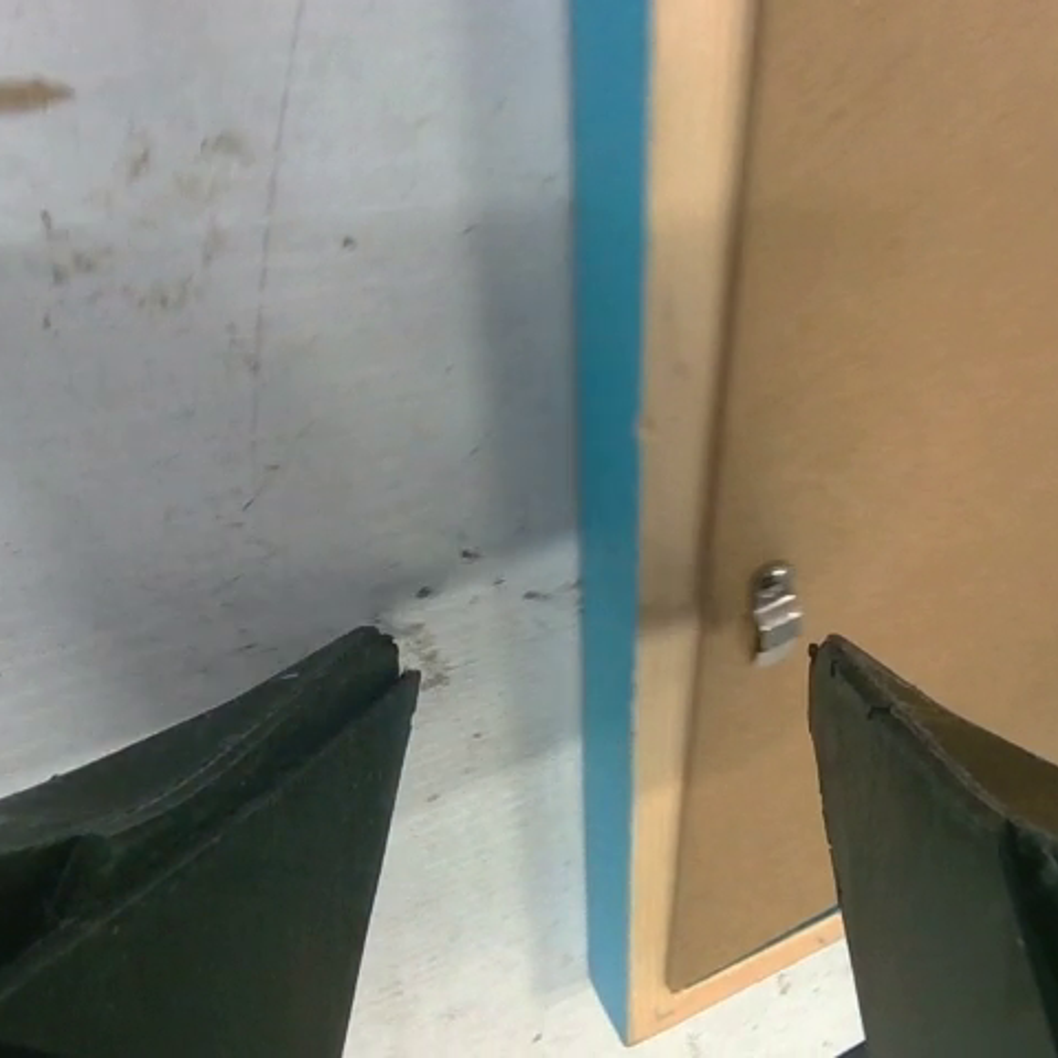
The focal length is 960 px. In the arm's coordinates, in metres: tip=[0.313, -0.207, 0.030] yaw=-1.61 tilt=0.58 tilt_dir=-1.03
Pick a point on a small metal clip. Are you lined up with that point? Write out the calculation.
Small metal clip: at (772, 585)
Going straight down, the gripper lands at: (549, 583)
Gap right in the picture ≈ 0.033 m
Gap up in the picture ≈ 0.000 m
Picture right, in the arm's axes = (cos(yaw), sin(yaw)) = (cos(-1.61), sin(-1.61)) = (-0.039, -0.999)
Picture up, in the arm's axes = (-sin(yaw), cos(yaw)) = (0.999, -0.039)
Move = gap right * picture right + gap up * picture up = 0.033 * (-0.039, -0.999) + 0.000 * (0.999, -0.039) = (-0.001, -0.033) m
Goal = tip + move = (0.313, -0.207) + (-0.001, -0.033) = (0.312, -0.240) m
Length of the move = sqrt((-0.001)^2 + (-0.033)^2) = 0.033 m
Lined up (within 0.02 m)? 0.033 >= 0.02, so no
